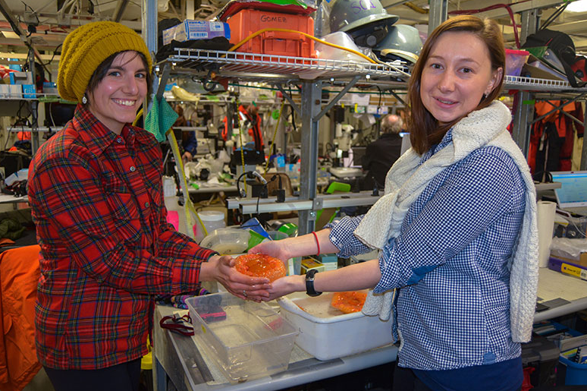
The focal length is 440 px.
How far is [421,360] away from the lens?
1.43 m

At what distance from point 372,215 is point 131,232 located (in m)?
0.87

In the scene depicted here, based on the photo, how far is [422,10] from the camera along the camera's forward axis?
4958 mm

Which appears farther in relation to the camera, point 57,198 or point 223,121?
point 223,121

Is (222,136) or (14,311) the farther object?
(222,136)

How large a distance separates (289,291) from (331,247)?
310mm

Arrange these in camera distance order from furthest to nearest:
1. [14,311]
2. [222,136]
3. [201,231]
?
[222,136], [201,231], [14,311]

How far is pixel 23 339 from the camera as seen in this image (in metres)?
2.15

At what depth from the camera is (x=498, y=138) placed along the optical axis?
4.33 ft

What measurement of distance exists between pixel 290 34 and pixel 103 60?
0.87 meters

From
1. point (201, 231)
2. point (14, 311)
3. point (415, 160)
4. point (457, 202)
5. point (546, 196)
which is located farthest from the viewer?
point (546, 196)

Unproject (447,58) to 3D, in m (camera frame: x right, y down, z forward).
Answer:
(0.50, -0.45, 1.43)

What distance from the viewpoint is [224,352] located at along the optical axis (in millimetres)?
1596

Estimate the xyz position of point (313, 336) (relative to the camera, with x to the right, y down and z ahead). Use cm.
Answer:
(8, 56, 173)

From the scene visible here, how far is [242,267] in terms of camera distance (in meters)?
1.74

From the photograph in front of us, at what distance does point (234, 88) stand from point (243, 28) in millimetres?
3863

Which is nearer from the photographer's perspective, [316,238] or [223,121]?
[316,238]

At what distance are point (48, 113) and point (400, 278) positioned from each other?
4985 millimetres

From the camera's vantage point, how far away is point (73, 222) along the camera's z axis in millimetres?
1420

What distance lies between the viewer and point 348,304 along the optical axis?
196 centimetres

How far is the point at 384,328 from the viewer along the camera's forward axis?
184 cm

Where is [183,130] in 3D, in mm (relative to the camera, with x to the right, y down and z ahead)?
(-1701, -993, 6720)

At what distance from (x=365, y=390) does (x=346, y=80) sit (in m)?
1.80
